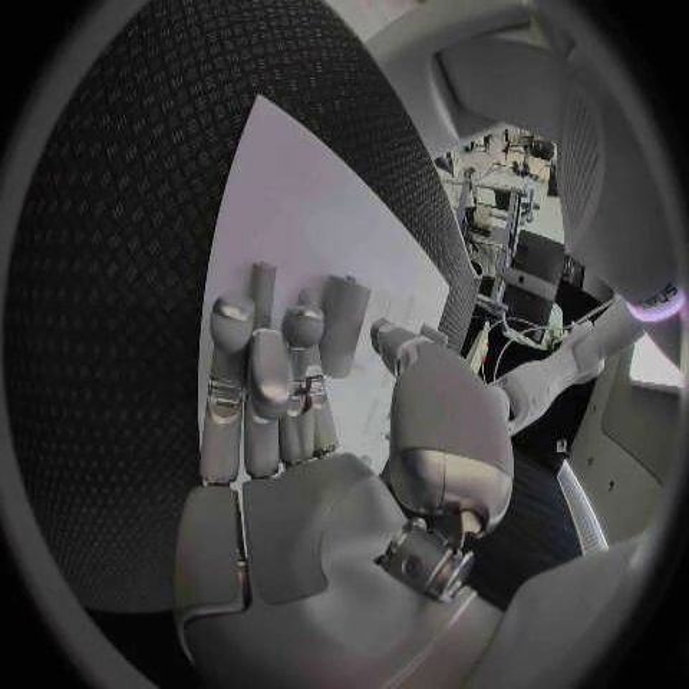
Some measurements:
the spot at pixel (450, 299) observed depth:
36.9 cm
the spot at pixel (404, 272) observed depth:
21.1 cm
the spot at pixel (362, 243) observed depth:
15.6 cm
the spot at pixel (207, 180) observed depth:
7.5 cm
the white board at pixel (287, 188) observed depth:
10.3 cm
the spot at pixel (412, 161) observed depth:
16.9 cm
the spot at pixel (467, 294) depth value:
47.7 cm
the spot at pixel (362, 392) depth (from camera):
23.1 cm
